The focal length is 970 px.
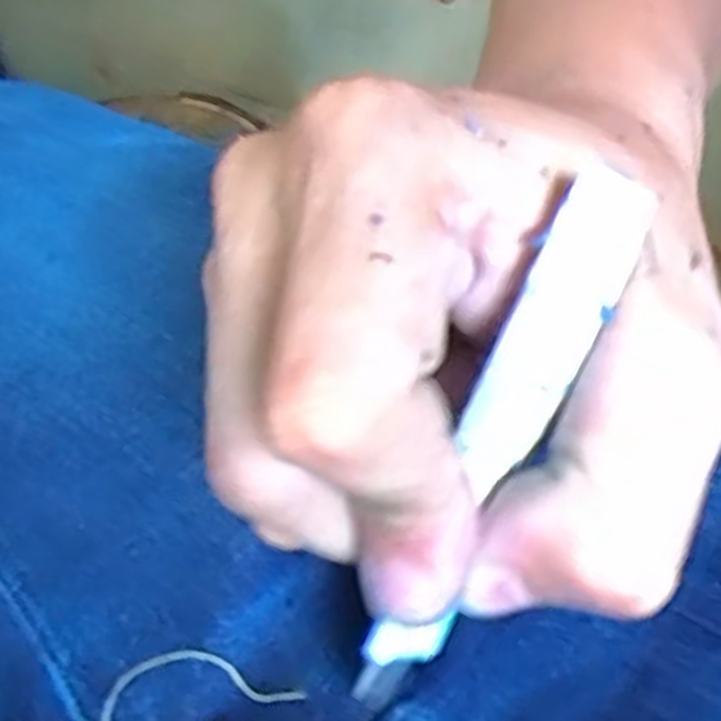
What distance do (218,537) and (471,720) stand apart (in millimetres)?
57

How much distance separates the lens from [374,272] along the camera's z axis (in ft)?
0.432

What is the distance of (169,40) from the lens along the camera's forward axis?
1.198m

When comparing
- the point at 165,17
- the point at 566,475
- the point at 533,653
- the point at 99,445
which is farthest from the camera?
the point at 165,17

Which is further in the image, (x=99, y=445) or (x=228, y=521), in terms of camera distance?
(x=99, y=445)

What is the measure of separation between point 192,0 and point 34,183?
3.226 feet

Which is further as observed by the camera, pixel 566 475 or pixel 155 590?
pixel 155 590

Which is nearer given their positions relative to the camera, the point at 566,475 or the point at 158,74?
the point at 566,475

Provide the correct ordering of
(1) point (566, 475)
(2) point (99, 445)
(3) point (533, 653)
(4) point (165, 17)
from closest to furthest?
(1) point (566, 475) < (3) point (533, 653) < (2) point (99, 445) < (4) point (165, 17)

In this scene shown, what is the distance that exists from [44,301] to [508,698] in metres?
0.150

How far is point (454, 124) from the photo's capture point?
0.150 metres

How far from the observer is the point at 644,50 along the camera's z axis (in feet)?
0.718

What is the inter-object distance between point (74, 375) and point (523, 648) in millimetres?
118

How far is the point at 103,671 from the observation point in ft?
0.543

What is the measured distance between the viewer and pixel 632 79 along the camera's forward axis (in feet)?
0.690

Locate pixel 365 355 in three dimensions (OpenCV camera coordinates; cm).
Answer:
(0.1, -0.1, 12.8)

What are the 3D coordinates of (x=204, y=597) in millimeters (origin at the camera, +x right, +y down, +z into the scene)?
(-28, 43, 174)

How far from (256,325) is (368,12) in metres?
1.007

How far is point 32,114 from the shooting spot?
0.322 meters

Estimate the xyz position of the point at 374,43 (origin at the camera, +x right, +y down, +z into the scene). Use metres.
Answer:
(0.015, -0.347, 1.093)

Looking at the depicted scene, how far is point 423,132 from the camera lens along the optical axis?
146 millimetres

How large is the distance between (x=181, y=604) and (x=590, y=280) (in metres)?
0.091

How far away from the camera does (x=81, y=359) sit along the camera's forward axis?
22.7 centimetres
